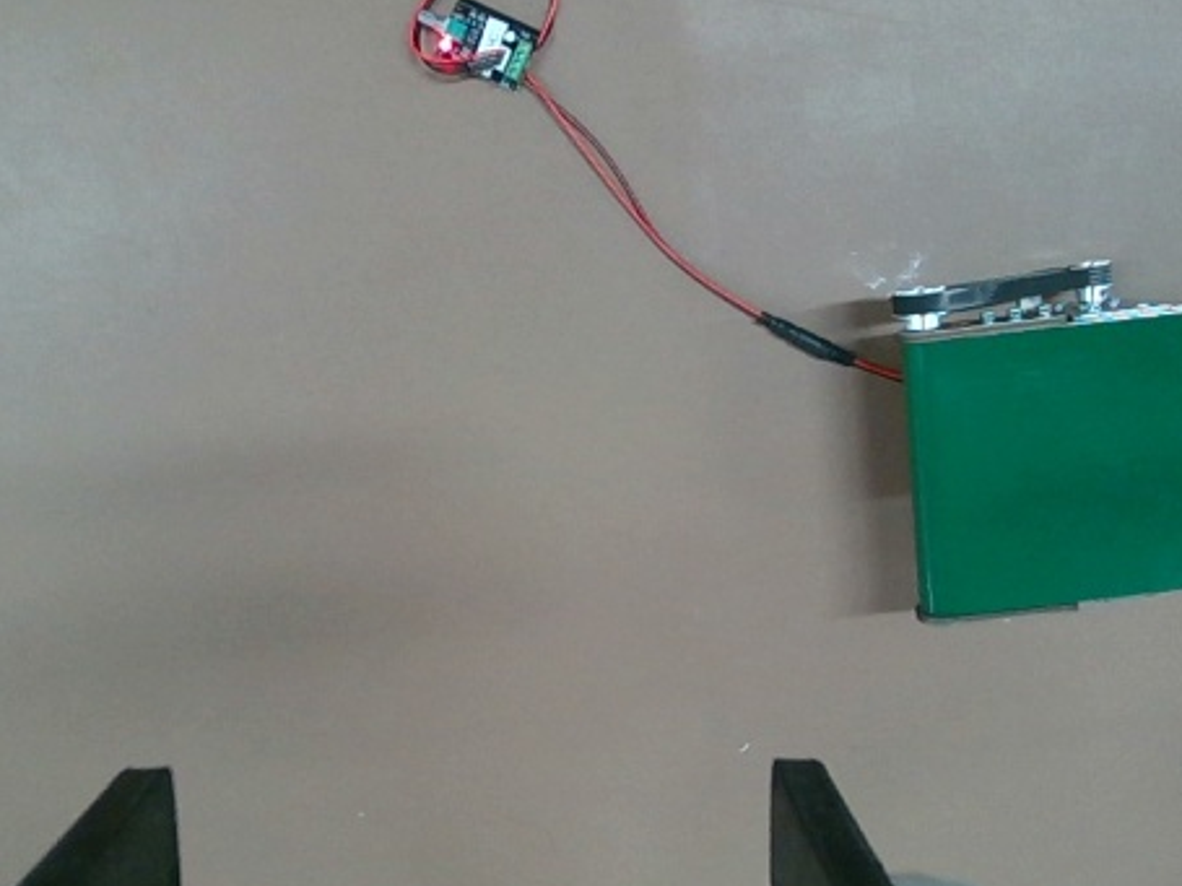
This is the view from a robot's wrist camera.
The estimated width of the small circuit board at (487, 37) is 0.033 metres.
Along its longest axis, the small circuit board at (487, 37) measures 0.048 metres.
